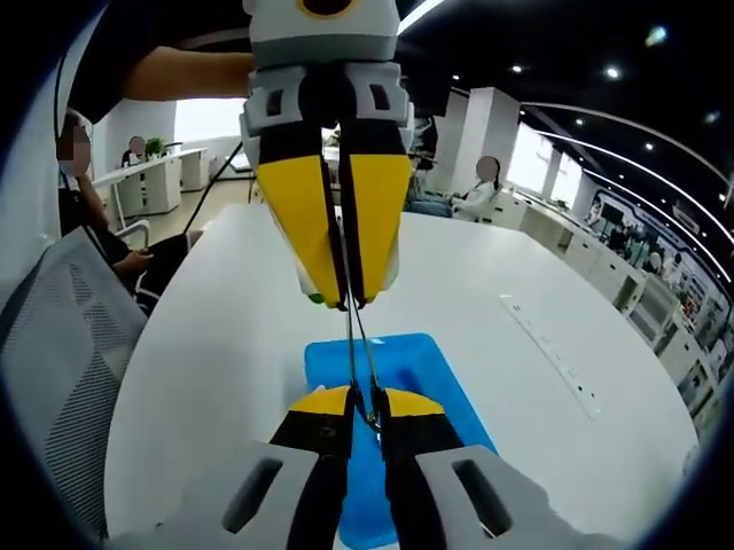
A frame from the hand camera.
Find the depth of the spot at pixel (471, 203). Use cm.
186.5 cm, roughly.
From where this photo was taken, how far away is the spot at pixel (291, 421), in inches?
Close to 2.8 in.
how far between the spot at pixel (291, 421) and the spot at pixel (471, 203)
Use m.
Roughly 2.127 m.
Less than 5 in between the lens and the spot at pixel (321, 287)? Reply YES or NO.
YES.
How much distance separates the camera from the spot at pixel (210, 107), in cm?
Estimated at 270.0 cm.
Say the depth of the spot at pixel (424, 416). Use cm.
8.0 cm.
